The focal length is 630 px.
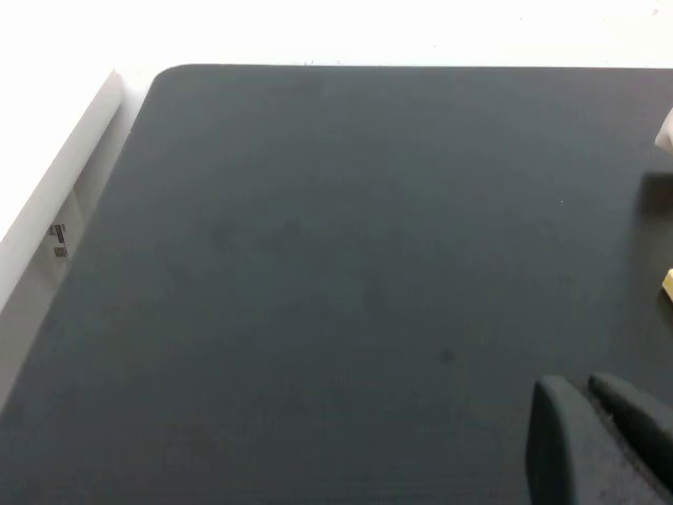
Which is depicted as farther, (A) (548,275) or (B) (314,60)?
(B) (314,60)

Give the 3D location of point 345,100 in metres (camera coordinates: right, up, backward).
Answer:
(0.011, 0.139, -0.551)

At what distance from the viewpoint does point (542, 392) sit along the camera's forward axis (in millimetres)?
107

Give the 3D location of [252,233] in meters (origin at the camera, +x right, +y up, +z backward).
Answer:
(-0.052, 0.018, -0.411)

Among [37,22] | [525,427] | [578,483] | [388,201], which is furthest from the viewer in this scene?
[37,22]

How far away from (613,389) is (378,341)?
240mm

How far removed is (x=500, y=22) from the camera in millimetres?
672

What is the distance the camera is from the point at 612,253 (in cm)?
39.8

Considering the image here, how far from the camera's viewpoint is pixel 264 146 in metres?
0.493

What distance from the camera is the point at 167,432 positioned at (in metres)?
0.298

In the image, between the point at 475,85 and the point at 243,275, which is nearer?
the point at 243,275

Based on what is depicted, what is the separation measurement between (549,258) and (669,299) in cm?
6.9

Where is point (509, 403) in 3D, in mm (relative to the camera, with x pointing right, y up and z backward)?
(87, -70, -313)

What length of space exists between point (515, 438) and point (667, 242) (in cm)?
19.2

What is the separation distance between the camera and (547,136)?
506 millimetres

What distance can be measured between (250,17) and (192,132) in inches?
8.61

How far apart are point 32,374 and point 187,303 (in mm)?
86

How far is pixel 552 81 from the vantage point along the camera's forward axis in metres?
0.579

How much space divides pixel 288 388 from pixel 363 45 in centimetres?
47.3

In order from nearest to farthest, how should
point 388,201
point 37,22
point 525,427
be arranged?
point 525,427 → point 388,201 → point 37,22

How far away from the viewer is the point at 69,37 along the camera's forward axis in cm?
67.5

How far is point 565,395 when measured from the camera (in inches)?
3.98
